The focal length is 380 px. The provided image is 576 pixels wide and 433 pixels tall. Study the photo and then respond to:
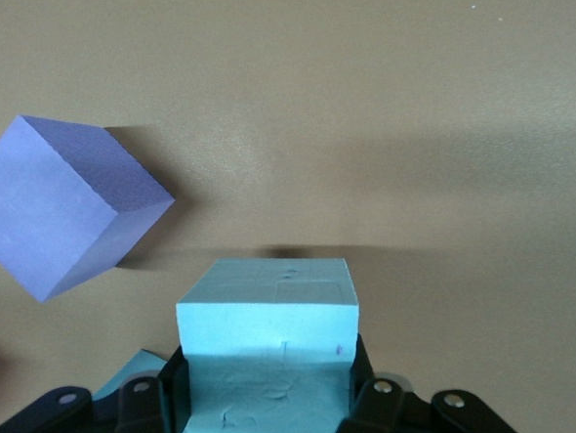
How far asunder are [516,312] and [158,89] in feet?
0.77

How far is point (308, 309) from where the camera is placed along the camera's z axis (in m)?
0.13

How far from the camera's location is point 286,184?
0.696 ft

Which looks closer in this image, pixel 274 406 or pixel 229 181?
pixel 274 406

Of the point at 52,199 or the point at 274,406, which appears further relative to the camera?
the point at 52,199

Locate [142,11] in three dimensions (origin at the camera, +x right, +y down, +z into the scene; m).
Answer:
(-0.080, -0.112, 0.209)

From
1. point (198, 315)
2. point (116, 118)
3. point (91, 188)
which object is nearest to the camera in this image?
point (198, 315)

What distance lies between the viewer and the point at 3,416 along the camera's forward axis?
0.854ft

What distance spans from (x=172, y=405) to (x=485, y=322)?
0.568ft

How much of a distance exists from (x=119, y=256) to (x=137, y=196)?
0.165 feet

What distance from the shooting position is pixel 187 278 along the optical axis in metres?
0.23

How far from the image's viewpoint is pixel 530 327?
206mm

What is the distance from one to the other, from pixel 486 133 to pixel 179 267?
0.19 metres

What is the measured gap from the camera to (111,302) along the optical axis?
0.779 ft

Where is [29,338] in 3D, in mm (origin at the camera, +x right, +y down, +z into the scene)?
(-169, 80, 249)

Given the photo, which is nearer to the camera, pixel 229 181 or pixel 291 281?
pixel 291 281

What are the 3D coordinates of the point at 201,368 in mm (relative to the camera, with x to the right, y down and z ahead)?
(-30, 53, 132)

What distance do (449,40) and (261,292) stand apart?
15.9 cm

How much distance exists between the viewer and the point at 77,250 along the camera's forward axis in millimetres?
170

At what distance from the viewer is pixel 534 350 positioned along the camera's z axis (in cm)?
20.8

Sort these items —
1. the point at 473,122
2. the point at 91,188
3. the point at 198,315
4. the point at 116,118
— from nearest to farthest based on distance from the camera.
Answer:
the point at 198,315 < the point at 91,188 < the point at 473,122 < the point at 116,118

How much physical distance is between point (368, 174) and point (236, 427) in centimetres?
13.7

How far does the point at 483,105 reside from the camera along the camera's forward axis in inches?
7.61
